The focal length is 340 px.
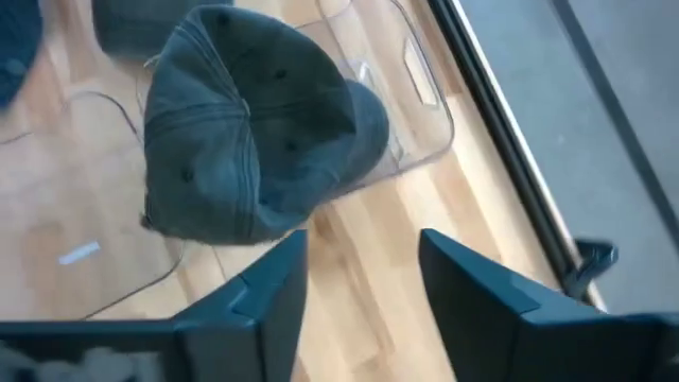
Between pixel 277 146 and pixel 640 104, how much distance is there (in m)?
1.81

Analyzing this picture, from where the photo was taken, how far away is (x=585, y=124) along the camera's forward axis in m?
1.40

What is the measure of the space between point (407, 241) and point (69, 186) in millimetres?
377

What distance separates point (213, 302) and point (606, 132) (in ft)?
5.81

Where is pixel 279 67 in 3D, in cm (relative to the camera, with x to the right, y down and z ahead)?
(-4.1, -8.6, 23.7)

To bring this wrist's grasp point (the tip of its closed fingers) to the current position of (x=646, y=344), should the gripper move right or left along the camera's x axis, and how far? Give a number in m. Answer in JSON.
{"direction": "right", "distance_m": 0.024}

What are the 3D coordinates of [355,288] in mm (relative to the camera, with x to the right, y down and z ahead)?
(19, 108, 389)

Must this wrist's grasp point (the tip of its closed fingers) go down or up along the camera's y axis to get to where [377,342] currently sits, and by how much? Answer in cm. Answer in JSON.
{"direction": "down", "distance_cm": 14.8}

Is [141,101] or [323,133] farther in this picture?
[141,101]

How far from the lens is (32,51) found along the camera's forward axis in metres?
0.37

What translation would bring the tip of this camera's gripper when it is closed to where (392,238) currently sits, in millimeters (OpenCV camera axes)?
(51, 35, 292)

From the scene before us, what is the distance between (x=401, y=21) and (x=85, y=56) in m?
0.37

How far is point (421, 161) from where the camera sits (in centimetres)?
41.7

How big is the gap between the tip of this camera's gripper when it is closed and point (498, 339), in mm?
49

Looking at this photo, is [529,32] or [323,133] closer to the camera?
[323,133]

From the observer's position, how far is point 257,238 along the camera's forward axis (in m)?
0.26

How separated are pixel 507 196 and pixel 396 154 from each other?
149 millimetres

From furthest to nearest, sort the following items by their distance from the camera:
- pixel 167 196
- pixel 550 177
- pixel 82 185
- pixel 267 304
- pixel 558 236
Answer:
pixel 550 177 > pixel 558 236 > pixel 82 185 > pixel 167 196 > pixel 267 304

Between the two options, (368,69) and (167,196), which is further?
(368,69)

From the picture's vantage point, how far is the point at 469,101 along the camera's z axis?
43.3 centimetres

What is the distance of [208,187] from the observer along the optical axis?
23.9 cm

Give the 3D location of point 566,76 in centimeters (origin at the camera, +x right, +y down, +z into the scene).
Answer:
(93.9, -47.8, 141.4)

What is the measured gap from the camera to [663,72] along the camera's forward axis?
1.47 m

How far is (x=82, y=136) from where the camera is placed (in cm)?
37.4

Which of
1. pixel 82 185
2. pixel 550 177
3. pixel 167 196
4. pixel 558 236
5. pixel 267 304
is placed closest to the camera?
pixel 267 304

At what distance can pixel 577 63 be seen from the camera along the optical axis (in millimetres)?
1430

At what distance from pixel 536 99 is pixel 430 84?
1.19 meters
